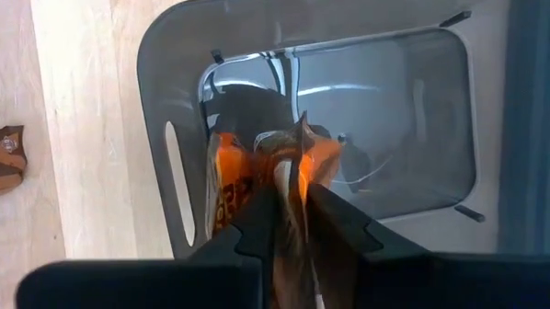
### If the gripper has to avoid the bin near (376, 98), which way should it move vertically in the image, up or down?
down

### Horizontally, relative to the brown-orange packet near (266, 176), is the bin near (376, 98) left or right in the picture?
right

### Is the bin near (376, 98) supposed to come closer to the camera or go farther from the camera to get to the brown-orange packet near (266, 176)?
closer

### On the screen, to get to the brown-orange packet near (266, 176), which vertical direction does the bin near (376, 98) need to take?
down

